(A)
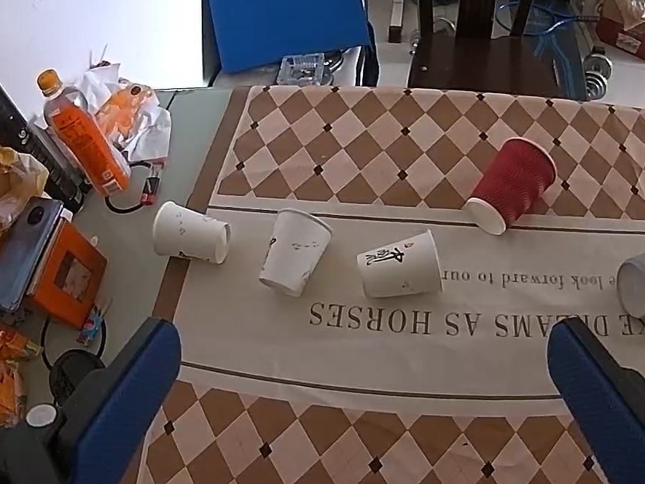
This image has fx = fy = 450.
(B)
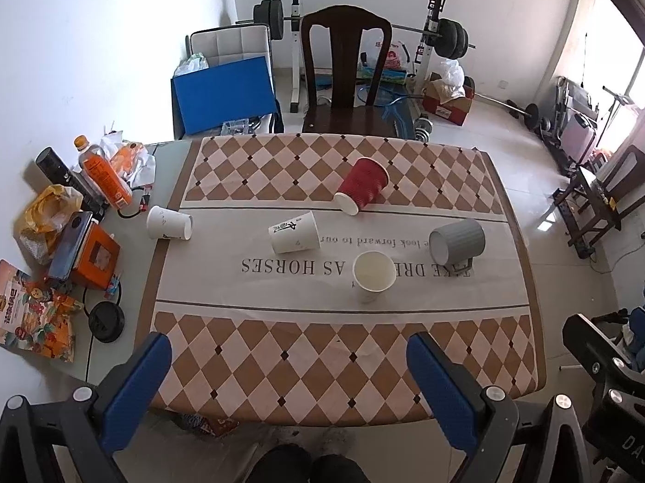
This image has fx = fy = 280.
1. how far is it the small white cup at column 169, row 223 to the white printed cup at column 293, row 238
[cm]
26.6
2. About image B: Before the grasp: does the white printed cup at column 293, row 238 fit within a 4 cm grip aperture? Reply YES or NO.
NO
